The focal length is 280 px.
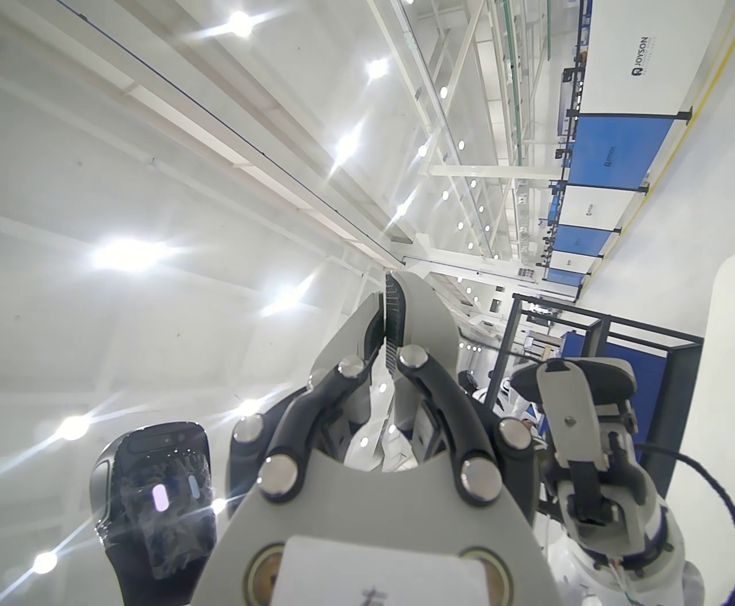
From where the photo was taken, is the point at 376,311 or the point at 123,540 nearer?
the point at 376,311

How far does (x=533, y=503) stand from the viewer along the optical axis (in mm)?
59

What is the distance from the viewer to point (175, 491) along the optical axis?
38.5 cm

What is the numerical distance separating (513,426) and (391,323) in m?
0.056

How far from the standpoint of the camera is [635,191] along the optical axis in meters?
3.145

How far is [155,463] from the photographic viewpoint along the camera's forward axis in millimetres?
392

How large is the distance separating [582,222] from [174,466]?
16.837ft

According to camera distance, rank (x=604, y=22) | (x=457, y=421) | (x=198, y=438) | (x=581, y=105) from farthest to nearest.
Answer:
1. (x=581, y=105)
2. (x=604, y=22)
3. (x=198, y=438)
4. (x=457, y=421)

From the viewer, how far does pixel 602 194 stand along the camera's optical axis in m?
3.414

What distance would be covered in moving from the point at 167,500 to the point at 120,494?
0.060 m

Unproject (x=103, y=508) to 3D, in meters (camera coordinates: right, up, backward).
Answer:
(-0.370, -0.299, -0.347)

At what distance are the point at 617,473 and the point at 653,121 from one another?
13.543 feet

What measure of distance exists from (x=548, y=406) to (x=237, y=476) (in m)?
0.153

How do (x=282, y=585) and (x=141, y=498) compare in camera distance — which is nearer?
(x=282, y=585)

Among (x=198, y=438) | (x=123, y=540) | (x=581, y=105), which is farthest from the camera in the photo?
(x=581, y=105)

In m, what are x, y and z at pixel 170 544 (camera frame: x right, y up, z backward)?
(-0.267, -0.341, -0.345)

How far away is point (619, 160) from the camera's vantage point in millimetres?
3022

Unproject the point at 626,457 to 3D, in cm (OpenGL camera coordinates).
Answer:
(14.1, -8.9, -14.0)

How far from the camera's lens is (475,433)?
0.068 metres

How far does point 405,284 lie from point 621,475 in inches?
6.17

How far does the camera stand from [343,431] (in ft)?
0.284

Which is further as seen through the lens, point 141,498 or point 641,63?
point 641,63

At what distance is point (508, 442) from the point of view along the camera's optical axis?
0.068 meters
